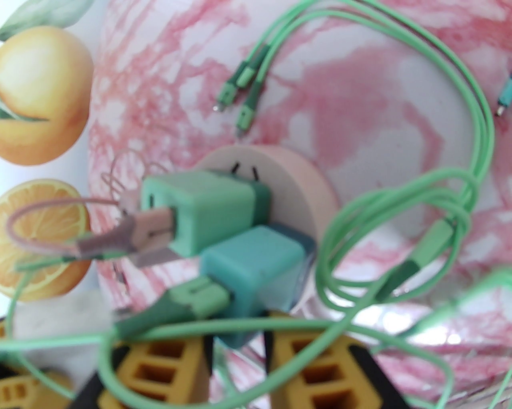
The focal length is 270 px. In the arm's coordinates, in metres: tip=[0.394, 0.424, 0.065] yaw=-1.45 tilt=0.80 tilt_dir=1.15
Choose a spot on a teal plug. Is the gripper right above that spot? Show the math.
Teal plug: at (256, 260)
Where the gripper would land: (246, 326)
Gap right in the image ≈ 0.003 m
Gap up in the image ≈ 0.028 m
Image right, in the arm's axes = (cos(yaw), sin(yaw)) = (cos(-1.45), sin(-1.45)) = (0.121, -0.993)
Image up, in the arm's axes = (-sin(yaw), cos(yaw)) = (0.993, 0.121)
Move = gap right × image right + gap up × image up = 0.003 × (0.121, -0.993) + 0.028 × (0.993, 0.121) = (0.028, 0.000) m
Goal = tip + move = (0.394, 0.424) + (0.028, 0.000) = (0.422, 0.424) m
Length of the move = √(0.028² + 0.000²) = 0.028 m
Lined up (within 0.02 m)? 0.028 ≥ 0.02, so no
